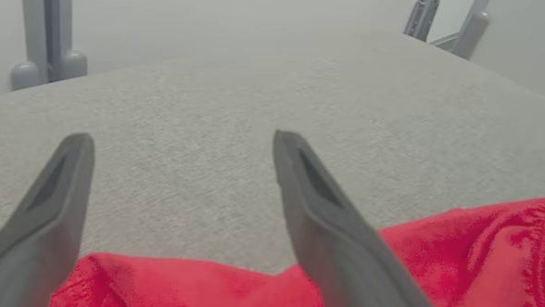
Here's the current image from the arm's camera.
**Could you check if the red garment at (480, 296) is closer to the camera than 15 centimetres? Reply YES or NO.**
NO

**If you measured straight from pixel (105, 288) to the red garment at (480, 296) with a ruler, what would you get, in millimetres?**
153 millimetres

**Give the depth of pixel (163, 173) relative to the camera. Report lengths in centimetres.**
27.5 centimetres

